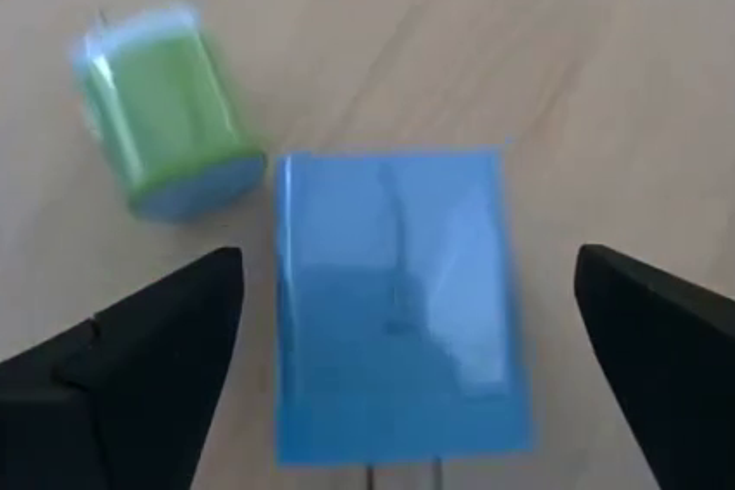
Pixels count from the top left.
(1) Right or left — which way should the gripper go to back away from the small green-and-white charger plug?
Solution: right
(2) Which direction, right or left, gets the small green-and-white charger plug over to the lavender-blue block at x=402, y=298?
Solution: right
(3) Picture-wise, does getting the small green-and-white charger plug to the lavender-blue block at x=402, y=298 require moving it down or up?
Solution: down
